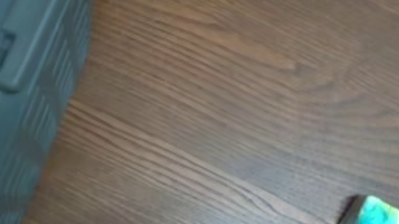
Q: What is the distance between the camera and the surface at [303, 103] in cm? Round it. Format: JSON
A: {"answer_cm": 48}
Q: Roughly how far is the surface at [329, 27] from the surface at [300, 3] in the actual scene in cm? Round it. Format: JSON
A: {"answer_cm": 4}
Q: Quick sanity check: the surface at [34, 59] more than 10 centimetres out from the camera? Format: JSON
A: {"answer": true}
